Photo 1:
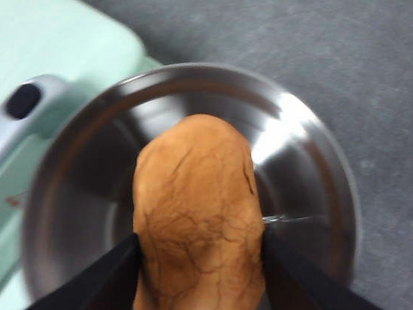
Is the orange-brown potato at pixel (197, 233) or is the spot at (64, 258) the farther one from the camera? The spot at (64, 258).
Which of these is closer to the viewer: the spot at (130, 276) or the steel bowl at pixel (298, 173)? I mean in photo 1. The spot at (130, 276).
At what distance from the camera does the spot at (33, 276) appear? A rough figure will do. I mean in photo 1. Approx. 149 millimetres.
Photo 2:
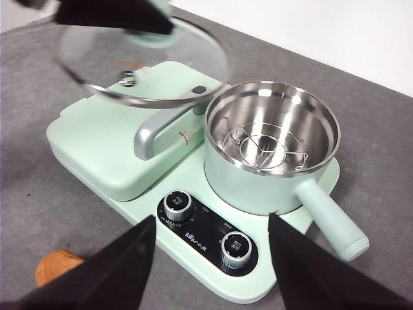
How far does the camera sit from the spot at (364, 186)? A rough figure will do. Approx. 460 millimetres.
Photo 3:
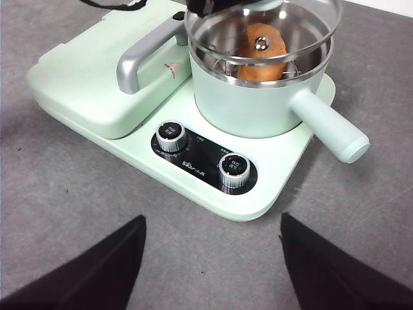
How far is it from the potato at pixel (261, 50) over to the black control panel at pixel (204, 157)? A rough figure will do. Approx. 132 millimetres.
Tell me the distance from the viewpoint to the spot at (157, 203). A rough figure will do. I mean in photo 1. Approx. 111 millimetres.
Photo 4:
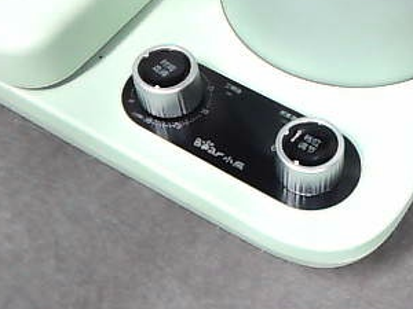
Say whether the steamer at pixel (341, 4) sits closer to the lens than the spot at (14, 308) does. Yep.
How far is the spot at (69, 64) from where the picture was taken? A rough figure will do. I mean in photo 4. Approx. 344 millimetres.
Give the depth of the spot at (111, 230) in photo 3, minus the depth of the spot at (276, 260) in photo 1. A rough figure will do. 243 millimetres.
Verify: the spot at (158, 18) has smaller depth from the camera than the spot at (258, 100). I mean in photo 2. Yep.
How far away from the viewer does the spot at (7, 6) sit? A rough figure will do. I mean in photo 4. Approx. 338 millimetres.
